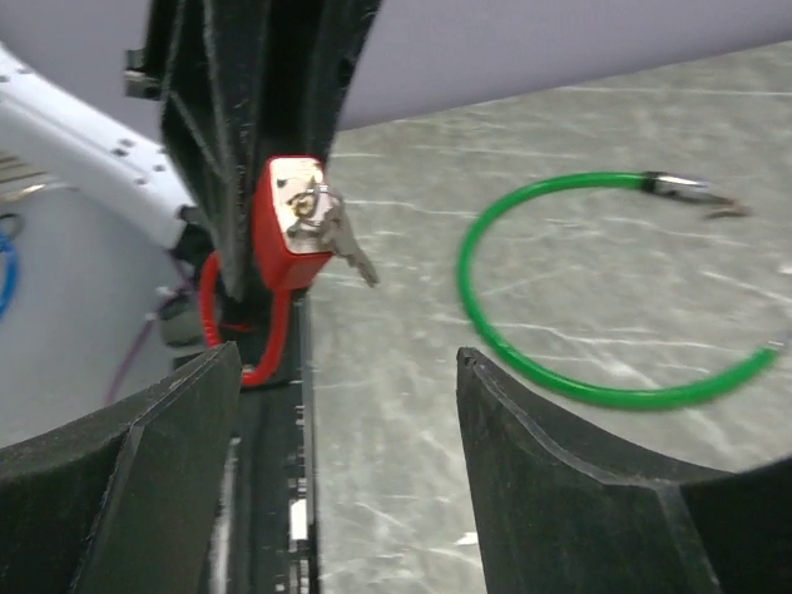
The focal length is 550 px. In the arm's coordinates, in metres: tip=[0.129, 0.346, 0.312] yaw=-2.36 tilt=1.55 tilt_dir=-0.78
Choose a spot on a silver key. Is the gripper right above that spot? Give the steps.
Silver key: pixel (338, 242)
Spot straight below the gripper: (430, 580)
Error right in the image ≈ 0.000 m
Error up in the image ≈ 0.030 m
Image right, in the arm's axes = (cos(yaw), sin(yaw)) = (cos(-2.36), sin(-2.36)) = (-0.710, -0.704)
Image up, in the arm's axes = (-sin(yaw), cos(yaw)) = (0.704, -0.710)
Move = error right · image right + error up · image up = 0.000 · (-0.710, -0.704) + 0.030 · (0.704, -0.710) = (0.021, -0.021) m
New position = tip + move = (0.129, 0.346) + (0.021, -0.021) = (0.150, 0.325) m
Distance to move = √(0.021² + (-0.021)²) = 0.030 m
Lined up (within 0.02 m)? 0.030 ≥ 0.02, so no
